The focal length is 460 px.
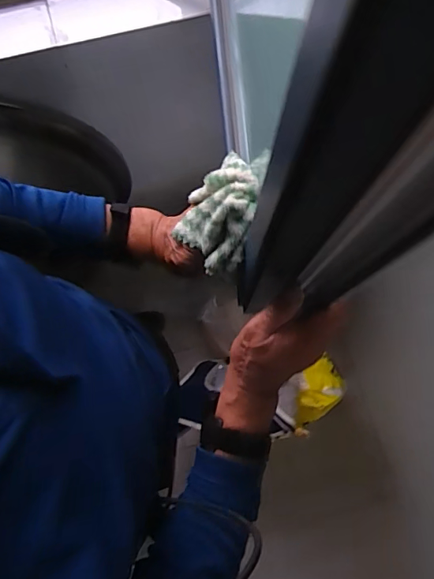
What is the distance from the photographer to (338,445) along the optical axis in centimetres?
156.5

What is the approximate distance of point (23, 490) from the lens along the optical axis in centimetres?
22.7

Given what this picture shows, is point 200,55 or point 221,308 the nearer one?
point 200,55

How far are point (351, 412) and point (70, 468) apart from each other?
4.959 feet

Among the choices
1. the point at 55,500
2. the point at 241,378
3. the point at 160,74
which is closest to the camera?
the point at 55,500

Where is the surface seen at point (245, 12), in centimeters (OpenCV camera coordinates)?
(4.6, -45.4, 74.5)

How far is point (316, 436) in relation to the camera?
1.609 metres

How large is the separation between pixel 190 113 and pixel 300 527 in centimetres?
124.0

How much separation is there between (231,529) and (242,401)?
4.62 inches

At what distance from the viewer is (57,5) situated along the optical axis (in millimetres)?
734

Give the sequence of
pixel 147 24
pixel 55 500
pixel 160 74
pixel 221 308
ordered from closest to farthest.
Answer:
pixel 55 500, pixel 147 24, pixel 160 74, pixel 221 308

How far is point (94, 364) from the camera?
0.354 m

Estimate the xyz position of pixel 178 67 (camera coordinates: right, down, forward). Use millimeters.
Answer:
(-67, -388, 795)

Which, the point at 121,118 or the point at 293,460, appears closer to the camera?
the point at 121,118

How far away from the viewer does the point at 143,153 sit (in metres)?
0.968

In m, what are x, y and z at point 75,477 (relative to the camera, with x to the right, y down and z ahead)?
(-0.080, 0.107, 0.258)

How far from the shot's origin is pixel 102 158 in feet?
3.050

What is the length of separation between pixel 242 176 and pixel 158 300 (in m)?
1.013

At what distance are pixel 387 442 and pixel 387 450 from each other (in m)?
0.024

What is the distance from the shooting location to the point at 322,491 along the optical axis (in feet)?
4.853

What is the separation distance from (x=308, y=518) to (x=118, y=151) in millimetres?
1222

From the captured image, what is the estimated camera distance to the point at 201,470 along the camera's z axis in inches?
17.60
